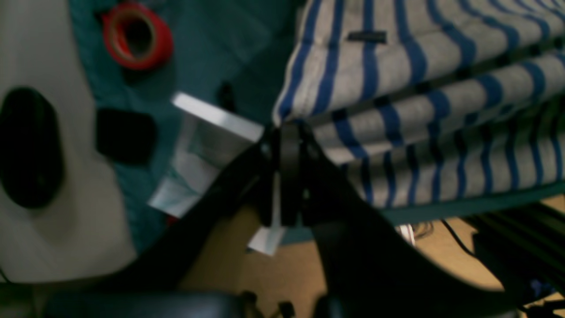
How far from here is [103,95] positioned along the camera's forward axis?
0.695ft

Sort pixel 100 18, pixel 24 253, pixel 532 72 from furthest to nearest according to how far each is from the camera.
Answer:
pixel 24 253 > pixel 100 18 > pixel 532 72

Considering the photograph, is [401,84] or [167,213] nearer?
[401,84]

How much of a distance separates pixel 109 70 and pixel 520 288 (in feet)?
1.68

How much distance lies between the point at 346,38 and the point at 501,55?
106mm

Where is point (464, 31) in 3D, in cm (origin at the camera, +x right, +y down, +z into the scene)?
(11.8, -8.7, 15.8)

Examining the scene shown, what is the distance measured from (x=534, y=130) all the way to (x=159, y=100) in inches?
11.78

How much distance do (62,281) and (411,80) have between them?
1.293 ft

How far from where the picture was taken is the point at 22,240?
0.845 ft

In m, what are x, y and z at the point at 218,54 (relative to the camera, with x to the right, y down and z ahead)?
(-0.056, -0.087, 0.195)

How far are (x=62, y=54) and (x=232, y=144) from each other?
0.571 ft

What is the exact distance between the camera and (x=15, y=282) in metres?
0.27

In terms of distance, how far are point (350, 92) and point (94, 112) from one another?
22.5 cm

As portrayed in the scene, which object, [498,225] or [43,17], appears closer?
[43,17]

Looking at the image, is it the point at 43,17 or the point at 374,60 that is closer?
the point at 374,60

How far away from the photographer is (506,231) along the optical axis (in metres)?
0.32

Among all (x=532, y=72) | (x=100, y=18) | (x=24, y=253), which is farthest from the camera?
(x=24, y=253)

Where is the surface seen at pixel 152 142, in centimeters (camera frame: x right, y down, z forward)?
(-12.0, -1.7, 21.3)

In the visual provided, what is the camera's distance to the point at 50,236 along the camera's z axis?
0.821 ft

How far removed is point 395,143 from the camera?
0.18m

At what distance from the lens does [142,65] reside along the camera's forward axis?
0.19 metres

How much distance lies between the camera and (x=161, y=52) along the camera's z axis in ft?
0.62

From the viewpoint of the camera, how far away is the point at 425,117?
0.17 metres
